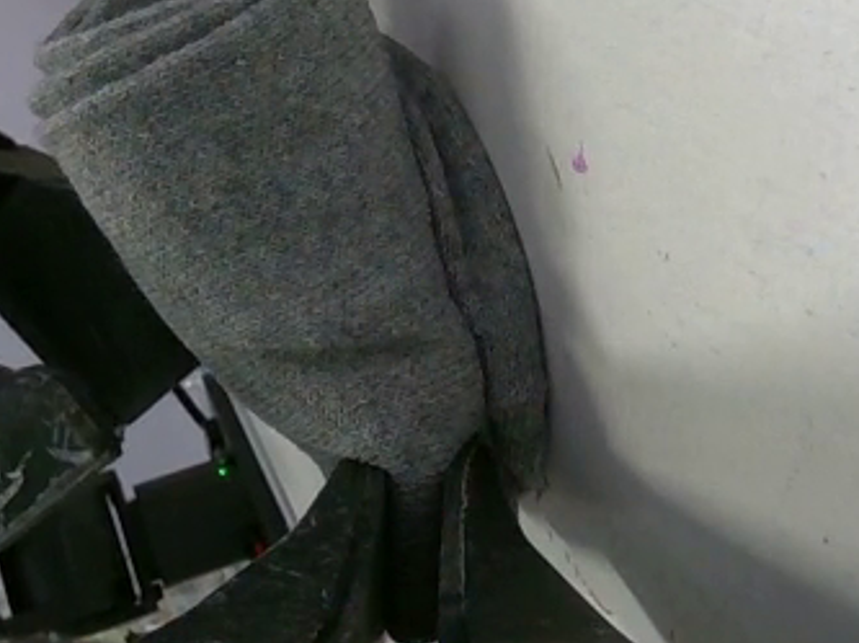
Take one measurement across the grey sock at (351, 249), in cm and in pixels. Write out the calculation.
Real span ≈ 4.6 cm
Endpoints: (197, 353), (486, 159)
Apparent span = √((486 − 197)² + (353 − 159)²) = 348 px
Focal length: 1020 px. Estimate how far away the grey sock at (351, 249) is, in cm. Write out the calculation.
Depth = focal length × real span ÷ apparent span = 1020 × 4.6 ÷ 348 = 13.5 cm
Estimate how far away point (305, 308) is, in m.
0.127
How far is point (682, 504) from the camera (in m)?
0.115
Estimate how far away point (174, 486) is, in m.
0.564
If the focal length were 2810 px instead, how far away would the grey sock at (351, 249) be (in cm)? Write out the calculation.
Depth = focal length × real span ÷ apparent span = 2810 × 4.6 ÷ 348 = 37.1 cm
